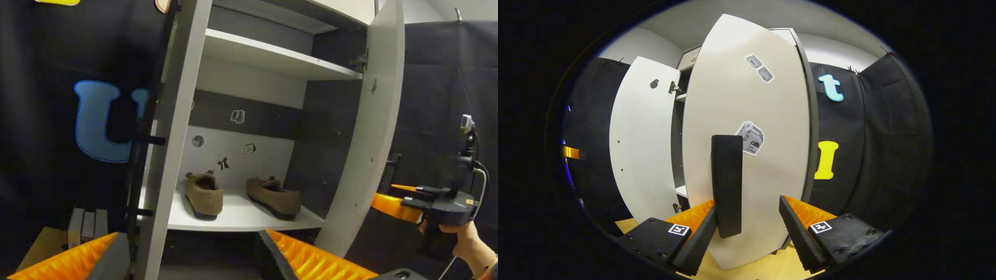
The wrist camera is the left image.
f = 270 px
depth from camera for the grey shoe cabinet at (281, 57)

About 59.3 centimeters.

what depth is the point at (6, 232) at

It's 65.2 centimeters away.

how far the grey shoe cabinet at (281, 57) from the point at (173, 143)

The distance is about 44.0 centimeters.

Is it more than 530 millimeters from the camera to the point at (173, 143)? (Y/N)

N

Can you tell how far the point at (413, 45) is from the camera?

I'd say 118.2 centimeters.

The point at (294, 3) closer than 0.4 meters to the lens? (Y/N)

N

